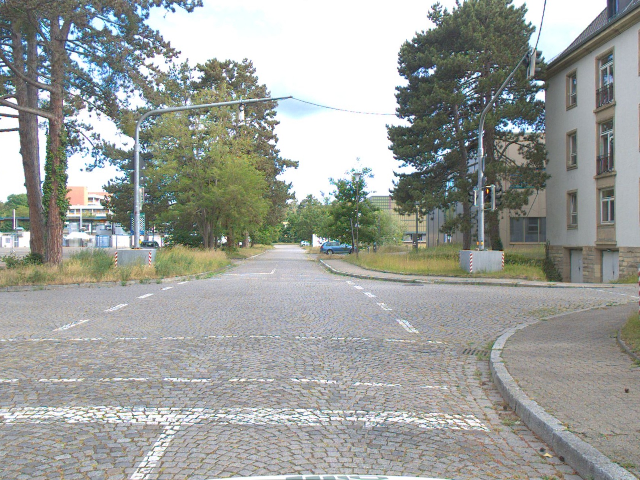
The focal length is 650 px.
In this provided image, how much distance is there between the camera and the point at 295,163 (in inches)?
2714

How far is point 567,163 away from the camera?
133ft

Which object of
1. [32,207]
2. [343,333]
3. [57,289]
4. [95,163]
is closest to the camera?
[343,333]

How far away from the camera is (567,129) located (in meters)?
40.4

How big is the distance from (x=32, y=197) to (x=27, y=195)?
0.22 meters

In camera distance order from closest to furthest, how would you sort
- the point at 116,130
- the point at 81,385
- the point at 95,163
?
the point at 81,385 → the point at 116,130 → the point at 95,163

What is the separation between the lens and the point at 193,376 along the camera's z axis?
24.0 ft

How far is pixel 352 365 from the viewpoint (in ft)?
26.3

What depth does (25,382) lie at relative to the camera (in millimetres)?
6977

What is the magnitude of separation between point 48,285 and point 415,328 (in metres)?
14.1

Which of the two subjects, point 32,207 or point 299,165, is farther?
point 299,165

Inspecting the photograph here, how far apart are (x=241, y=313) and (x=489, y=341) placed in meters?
5.13

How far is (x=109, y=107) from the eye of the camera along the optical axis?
2841 centimetres

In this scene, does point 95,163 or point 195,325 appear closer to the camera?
point 195,325

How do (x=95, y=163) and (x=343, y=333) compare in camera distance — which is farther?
(x=95, y=163)

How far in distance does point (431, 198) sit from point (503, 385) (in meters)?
32.2

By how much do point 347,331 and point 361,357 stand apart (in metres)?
2.23

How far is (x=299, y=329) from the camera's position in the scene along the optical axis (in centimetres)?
1088

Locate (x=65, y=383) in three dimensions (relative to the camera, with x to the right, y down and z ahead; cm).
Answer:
(-273, 146, 688)

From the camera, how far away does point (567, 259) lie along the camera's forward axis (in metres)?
41.0

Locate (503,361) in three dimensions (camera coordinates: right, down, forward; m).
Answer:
(2.27, 1.44, 8.07)

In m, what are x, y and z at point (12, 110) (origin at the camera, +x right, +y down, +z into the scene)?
(-11.19, -4.51, 23.21)

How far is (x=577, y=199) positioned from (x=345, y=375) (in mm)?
34954
